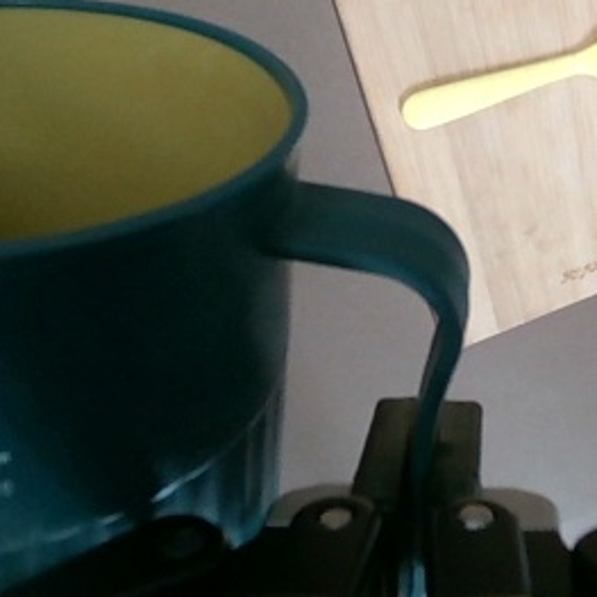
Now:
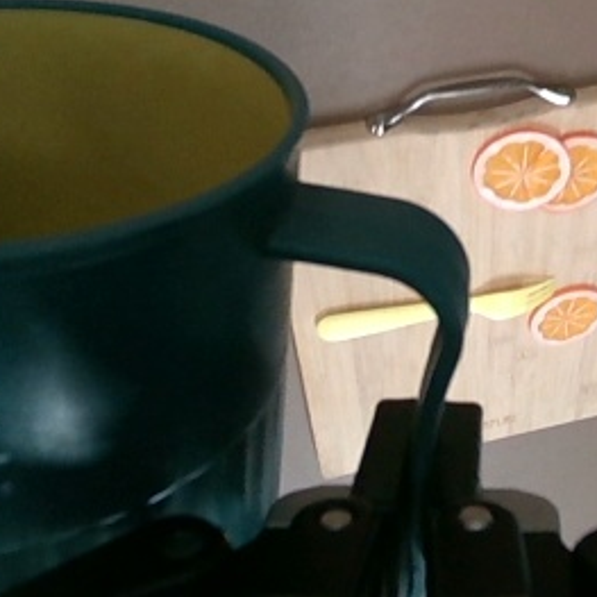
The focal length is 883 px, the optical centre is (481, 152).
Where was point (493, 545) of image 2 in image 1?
on the gripper
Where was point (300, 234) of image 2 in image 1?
on the gripper
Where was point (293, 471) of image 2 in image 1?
[415, 345]
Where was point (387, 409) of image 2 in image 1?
on the gripper
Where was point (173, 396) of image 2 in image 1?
on the gripper
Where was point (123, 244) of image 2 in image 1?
on the gripper
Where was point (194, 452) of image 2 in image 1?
on the gripper
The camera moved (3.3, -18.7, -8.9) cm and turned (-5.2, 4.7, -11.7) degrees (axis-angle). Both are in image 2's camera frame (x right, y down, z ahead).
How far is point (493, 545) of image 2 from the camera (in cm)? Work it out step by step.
Match in image 1: it moves with the camera, so can't triangulate
Estimated depth ≈ 11.3 cm
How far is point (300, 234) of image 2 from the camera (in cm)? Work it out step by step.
Match in image 1: it moves with the camera, so can't triangulate
Estimated depth ≈ 11.5 cm
